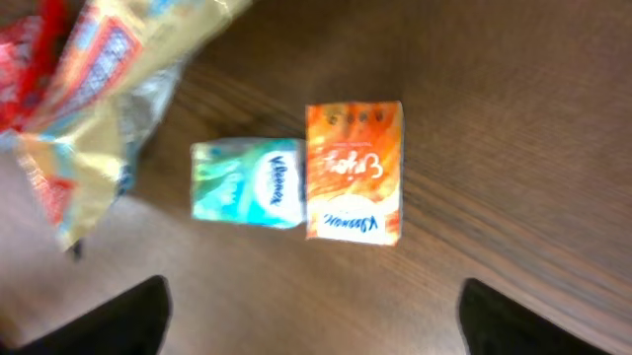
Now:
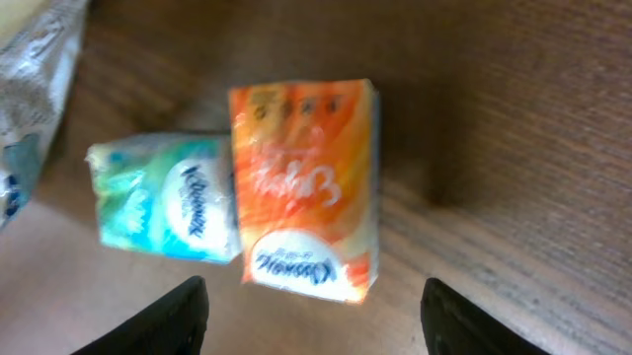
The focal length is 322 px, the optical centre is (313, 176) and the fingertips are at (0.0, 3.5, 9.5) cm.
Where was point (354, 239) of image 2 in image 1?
[390, 199]
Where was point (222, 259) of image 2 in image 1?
[290, 224]
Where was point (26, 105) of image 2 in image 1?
[141, 114]
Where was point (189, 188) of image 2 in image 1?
[273, 171]
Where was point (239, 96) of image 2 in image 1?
[314, 110]
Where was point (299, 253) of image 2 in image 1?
[353, 211]
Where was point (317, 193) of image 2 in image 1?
[368, 170]
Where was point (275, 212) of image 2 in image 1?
[338, 184]
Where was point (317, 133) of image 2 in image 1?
[369, 133]
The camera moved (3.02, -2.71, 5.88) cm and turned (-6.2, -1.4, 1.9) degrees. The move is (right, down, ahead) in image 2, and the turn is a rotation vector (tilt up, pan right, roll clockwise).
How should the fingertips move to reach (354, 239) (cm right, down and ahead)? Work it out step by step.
Same point in image 1: (390, 199)
Lens distortion: small
With the camera's turn undone = (390, 199) rotated by (6.2, 1.4, -1.9) degrees = (398, 161)
Shift in y = 161 - 239 = -78 px
Pixels from centre = 161 - 176 = -15 px
Depth = (focal length * move down - pixels from centre * move ahead) / shift = (322 * (-2.71) - (-15) * 5.88) / (-78) = (-872.62 - (-88.2)) / (-78) = -784.42 / (-78) = 10.1 cm
Right of the camera = (x - centre x) * depth / focal length = (354 - 313) * 10.1 / 322 = 1.3 cm
Down from the camera = (y - centre y) * depth / focal length = (239 - 176) * 10.1 / 322 = 2.0 cm
Offset = (right, down, depth) - fingertips = (1.3, 2.0, 10.1) - (0.0, 3.5, 9.5) = (1.3, -1.5, 0.6) cm
Is that point where the fingertips would close? maybe
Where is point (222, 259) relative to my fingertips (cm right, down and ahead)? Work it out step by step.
Same point in image 1: (290, 224)
Lens distortion: small
With the camera's turn undone = (290, 224) rotated by (6.2, 1.4, -1.9) degrees = (299, 189)
Shift in x = 299 - 222 = 77 px
Pixels from centre = 299 - 313 = -14 px
Depth = (focal length * move right - pixels from centre * move ahead) / shift = (322 * 3.02 - (-14) * 5.88) / 77 = (972.44 - (-82.32)) / 77 = 1054.76 / 77 = 13.7 cm
Right of the camera = (x - centre x) * depth / focal length = (222 - 313) * 13.7 / 322 = -3.9 cm
Down from the camera = (y - centre y) * depth / focal length = (259 - 176) * 13.7 / 322 = 3.5 cm
Offset = (right, down, depth) - fingertips = (-3.9, 3.5, 13.7) - (0.0, 3.5, 9.5) = (-3.9, 0.0, 4.2) cm
Is that point where the fingertips would close? no
